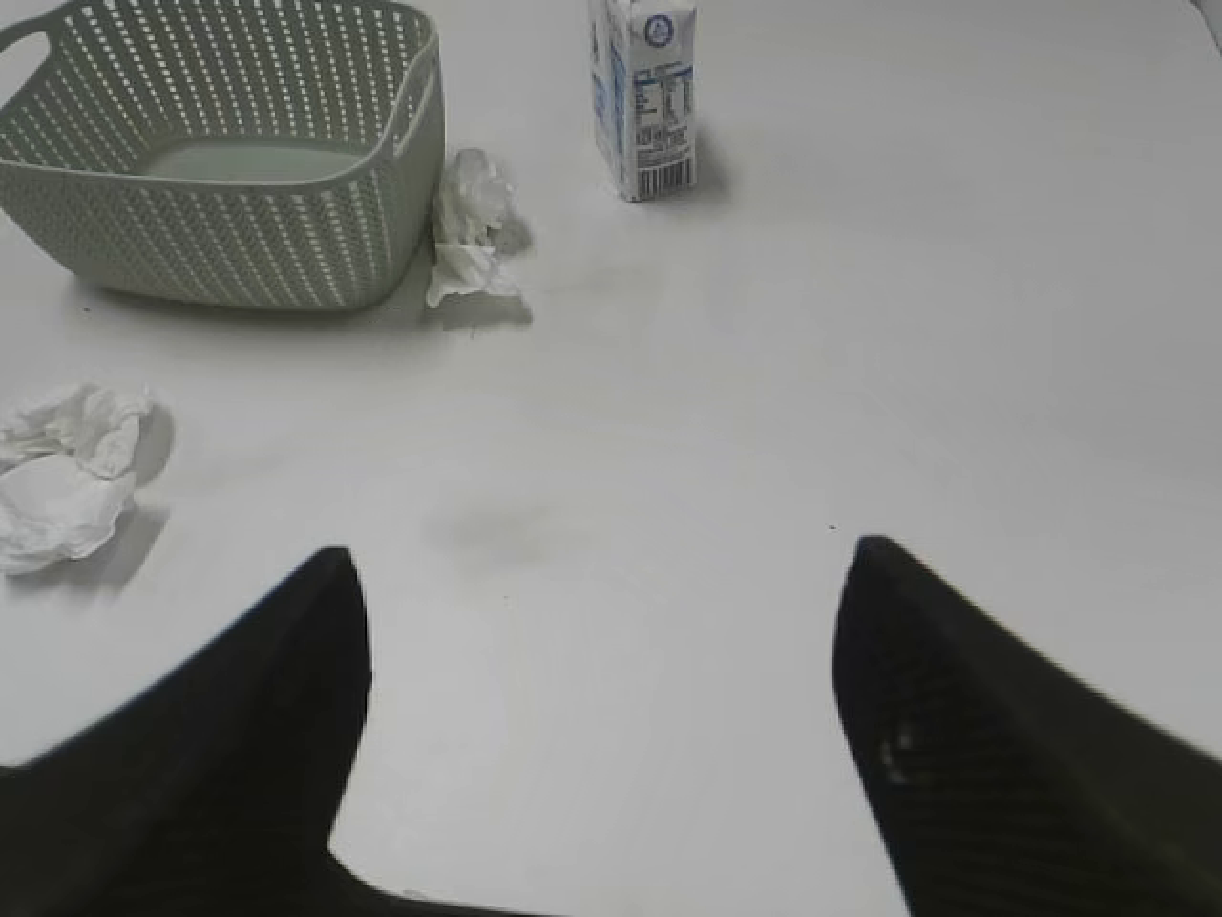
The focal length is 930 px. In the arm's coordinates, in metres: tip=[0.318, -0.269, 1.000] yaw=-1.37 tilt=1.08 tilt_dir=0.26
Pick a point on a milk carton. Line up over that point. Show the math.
Milk carton: at (644, 98)
Spot straight below the gripper: below the picture
Offset right in the picture ≈ 0.009 m
Offset up in the picture ≈ 0.344 m
Picture right, in the arm's axes = (cos(yaw), sin(yaw)) = (cos(-1.37), sin(-1.37)) = (0.199, -0.980)
Picture up, in the arm's axes = (-sin(yaw), cos(yaw)) = (0.980, 0.199)
Move = offset right × picture right + offset up × picture up = 0.009 × (0.199, -0.980) + 0.344 × (0.980, 0.199) = (0.339, 0.060) m
Goal = tip + move = (0.318, -0.269) + (0.339, 0.060) = (0.657, -0.209) m
Length of the move = √(0.339² + 0.060²) = 0.344 m
Already lined up (within 0.02 m)? 0.344 ≥ 0.02, so no
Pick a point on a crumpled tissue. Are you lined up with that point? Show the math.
Crumpled tissue: at (468, 230)
Spot straight below the gripper: below the picture
Offset right in the picture ≈ -0.084 m
Offset up in the picture ≈ 0.311 m
Picture right, in the arm's axes = (cos(yaw), sin(yaw)) = (cos(-1.37), sin(-1.37)) = (0.199, -0.980)
Picture up, in the arm's axes = (-sin(yaw), cos(yaw)) = (0.980, 0.199)
Move = offset right × picture right + offset up × picture up = -0.084 × (0.199, -0.980) + 0.311 × (0.980, 0.199) = (0.288, 0.144) m
Goal = tip + move = (0.318, -0.269) + (0.288, 0.144) = (0.606, -0.125) m
Length of the move = √(0.288² + 0.144²) = 0.322 m
Lined up (within 0.02 m)? 0.322 ≥ 0.02, so no
